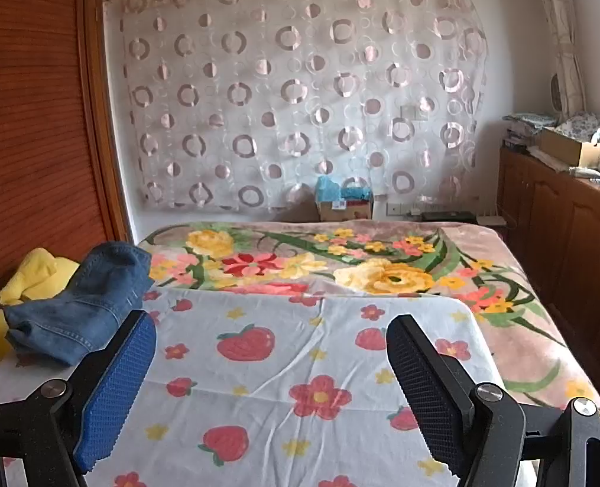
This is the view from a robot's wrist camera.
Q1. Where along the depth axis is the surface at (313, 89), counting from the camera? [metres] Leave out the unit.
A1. 1.969

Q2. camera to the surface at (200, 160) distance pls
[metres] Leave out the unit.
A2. 2.185

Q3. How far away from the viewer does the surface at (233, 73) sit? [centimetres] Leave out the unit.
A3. 195.2

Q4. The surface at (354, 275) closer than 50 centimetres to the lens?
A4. No.

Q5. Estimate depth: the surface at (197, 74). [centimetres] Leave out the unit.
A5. 196.1

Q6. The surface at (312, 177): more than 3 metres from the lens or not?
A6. No.

